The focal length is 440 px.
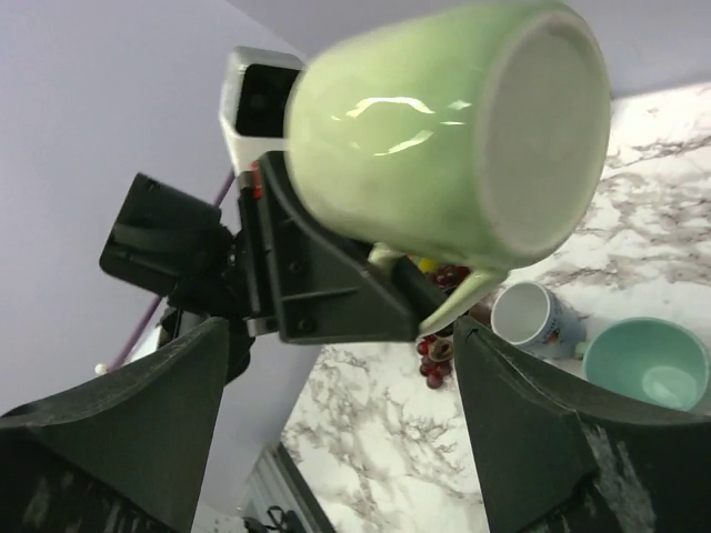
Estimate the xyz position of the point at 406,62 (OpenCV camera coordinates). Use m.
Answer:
(0.014, -0.061, 0.129)

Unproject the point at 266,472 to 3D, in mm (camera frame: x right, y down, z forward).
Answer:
(-186, 411, 875)

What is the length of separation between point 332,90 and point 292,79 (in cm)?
9.8

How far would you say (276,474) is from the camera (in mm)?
843

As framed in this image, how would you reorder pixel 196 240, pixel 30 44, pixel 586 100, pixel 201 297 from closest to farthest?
1. pixel 586 100
2. pixel 196 240
3. pixel 201 297
4. pixel 30 44

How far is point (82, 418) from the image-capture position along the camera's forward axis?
0.069 metres

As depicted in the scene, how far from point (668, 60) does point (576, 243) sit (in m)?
0.221

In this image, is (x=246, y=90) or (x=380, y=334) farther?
(x=246, y=90)

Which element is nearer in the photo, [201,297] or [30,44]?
[201,297]

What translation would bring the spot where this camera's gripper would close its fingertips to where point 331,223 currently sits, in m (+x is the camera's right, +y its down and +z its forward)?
(-0.005, -0.038, 0.029)

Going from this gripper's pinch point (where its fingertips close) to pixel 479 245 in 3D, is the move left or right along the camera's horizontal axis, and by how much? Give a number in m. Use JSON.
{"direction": "right", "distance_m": 0.042}

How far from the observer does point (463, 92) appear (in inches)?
4.50

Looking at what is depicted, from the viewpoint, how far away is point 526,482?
0.085 m

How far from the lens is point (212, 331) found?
0.424 feet

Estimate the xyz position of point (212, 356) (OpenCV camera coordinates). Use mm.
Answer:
(-43, 26, 129)

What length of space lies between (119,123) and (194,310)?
560 mm

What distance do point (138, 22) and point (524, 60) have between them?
796 millimetres

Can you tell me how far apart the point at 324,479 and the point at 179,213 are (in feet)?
1.947

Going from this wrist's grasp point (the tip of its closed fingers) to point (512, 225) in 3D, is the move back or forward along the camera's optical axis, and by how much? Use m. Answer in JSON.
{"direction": "back", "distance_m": 0.024}

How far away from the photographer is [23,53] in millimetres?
646

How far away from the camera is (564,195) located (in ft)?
0.451

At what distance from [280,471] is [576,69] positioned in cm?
86.7

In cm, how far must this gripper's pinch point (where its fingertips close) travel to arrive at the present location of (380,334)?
4.5

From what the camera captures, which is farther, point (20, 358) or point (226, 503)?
point (226, 503)

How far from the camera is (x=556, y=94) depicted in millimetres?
125

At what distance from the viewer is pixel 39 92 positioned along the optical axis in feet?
2.164

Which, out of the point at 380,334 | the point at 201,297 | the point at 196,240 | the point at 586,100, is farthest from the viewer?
the point at 201,297
